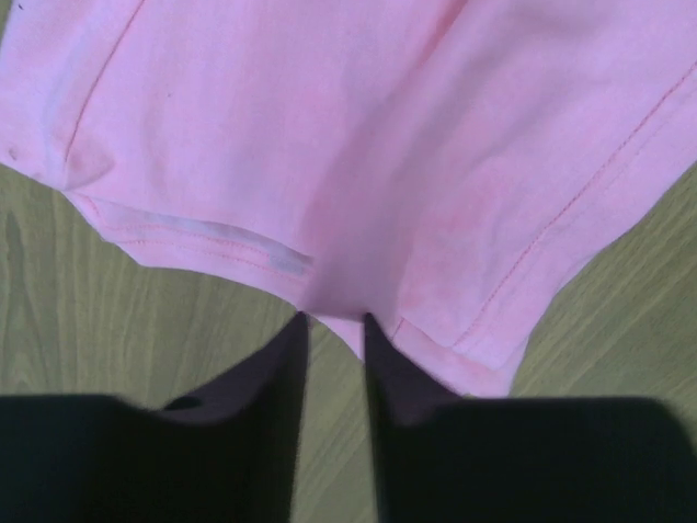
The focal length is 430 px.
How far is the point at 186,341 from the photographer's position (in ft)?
0.794

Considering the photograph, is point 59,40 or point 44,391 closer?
point 59,40

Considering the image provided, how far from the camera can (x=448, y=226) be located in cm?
16.9

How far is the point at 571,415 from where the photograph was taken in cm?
3.3

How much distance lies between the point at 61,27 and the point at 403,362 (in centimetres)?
17.3

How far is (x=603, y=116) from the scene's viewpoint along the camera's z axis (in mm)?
146

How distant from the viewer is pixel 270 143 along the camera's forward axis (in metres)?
0.175

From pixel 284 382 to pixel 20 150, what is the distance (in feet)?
0.540

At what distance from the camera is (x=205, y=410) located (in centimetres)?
6.6

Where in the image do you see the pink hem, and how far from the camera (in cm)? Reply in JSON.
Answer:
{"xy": [243, 252], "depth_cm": 19.9}

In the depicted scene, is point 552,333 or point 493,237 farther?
point 552,333

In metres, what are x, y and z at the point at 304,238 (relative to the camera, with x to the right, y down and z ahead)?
(-0.020, -0.010, 0.193)

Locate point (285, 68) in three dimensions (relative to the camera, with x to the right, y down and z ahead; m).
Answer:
(-0.023, -0.072, 0.160)

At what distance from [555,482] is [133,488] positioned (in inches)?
1.44

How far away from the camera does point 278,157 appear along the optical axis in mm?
179

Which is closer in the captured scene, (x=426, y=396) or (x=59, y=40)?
(x=426, y=396)

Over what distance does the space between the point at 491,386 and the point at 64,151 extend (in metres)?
0.212

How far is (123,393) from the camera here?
275mm
